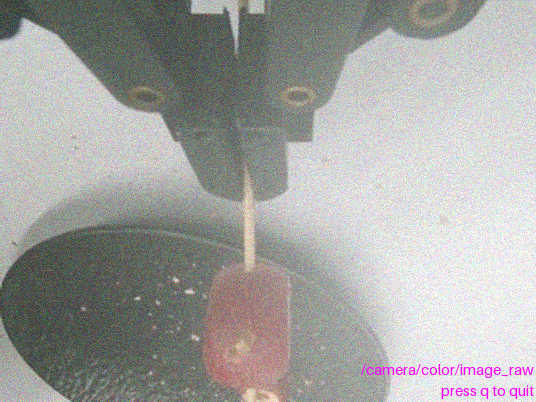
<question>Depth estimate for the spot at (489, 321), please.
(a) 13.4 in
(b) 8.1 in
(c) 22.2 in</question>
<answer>(b)</answer>
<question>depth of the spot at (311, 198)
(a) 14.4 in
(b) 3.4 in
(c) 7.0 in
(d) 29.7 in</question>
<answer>(c)</answer>
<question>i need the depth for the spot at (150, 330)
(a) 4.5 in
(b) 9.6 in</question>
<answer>(b)</answer>
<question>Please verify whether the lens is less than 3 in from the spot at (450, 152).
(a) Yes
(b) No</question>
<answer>(b)</answer>
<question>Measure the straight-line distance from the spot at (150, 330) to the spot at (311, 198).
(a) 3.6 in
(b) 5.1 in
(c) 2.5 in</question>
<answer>(b)</answer>
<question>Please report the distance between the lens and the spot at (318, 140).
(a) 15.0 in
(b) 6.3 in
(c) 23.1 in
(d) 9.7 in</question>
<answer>(b)</answer>
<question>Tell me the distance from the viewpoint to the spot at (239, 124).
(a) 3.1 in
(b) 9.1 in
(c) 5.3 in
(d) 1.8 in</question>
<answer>(a)</answer>
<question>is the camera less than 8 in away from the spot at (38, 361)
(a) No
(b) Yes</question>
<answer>(a)</answer>
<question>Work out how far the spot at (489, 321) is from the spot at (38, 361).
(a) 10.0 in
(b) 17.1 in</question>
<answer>(a)</answer>
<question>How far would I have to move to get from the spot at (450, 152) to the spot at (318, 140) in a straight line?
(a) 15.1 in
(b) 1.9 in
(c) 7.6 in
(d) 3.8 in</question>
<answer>(b)</answer>
